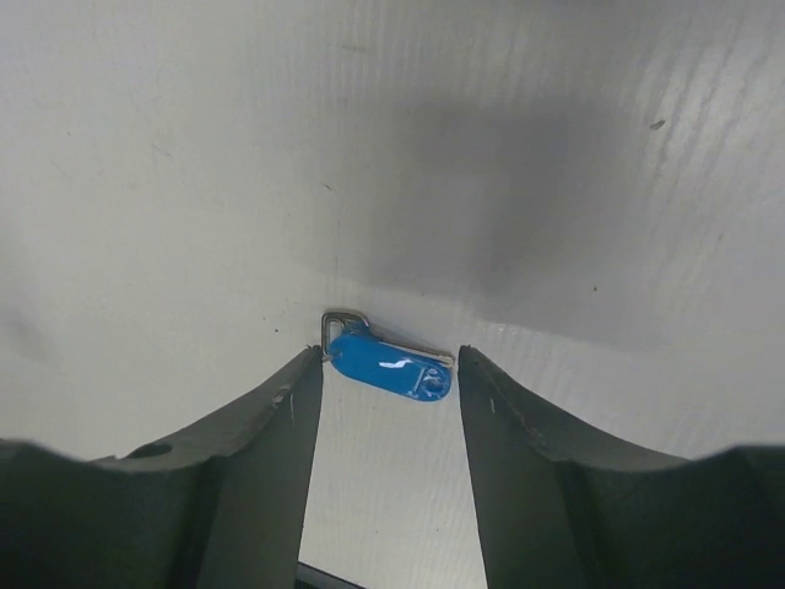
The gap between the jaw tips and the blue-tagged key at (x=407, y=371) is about 29 mm.
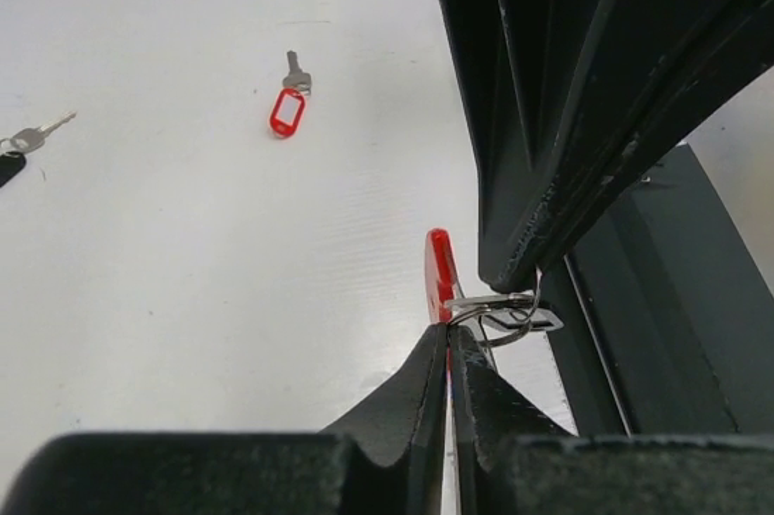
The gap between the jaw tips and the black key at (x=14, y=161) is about 447 mm.
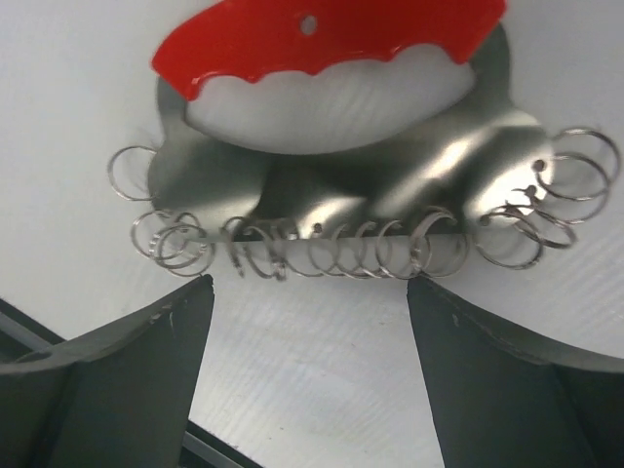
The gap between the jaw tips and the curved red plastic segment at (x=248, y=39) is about 90 mm.
